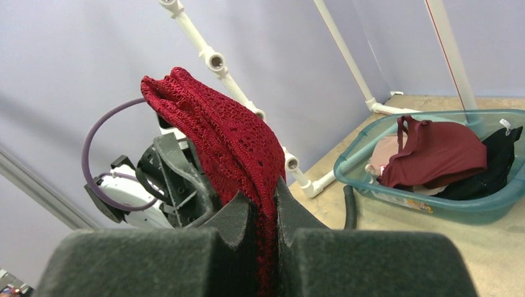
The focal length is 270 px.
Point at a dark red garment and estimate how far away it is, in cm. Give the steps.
Pixel: (442, 157)
Endpoints: (399, 151), (486, 164)
Span in pixels = √((486 - 399)² + (164 - 151)²) = 88 px
Physical span ≈ 15.3 cm
Distance from the camera = focal length · physical span / span in pixels = 270 · 15.3 / 88 = 46.9 cm
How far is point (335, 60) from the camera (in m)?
0.88
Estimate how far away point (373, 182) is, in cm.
63.6
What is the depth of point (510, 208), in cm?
43.4
